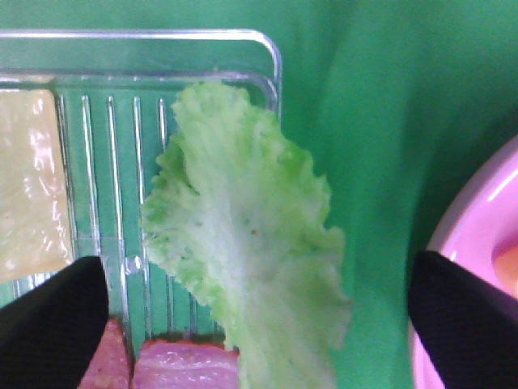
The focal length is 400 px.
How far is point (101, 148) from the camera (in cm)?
17.6
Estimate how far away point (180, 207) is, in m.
0.175
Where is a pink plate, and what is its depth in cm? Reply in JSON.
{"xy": [477, 228], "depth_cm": 16.5}
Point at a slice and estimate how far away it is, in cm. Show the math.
Position in the image: (35, 223)
Edge pixels: (36, 90), (36, 272)
Size in pixels = 272 - 90 = 182 px
Actual size ≈ 8.1 cm
Depth = focal length · actual size / size in pixels = 400 · 8.1 / 182 = 17.8 cm
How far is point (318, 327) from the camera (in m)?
0.105
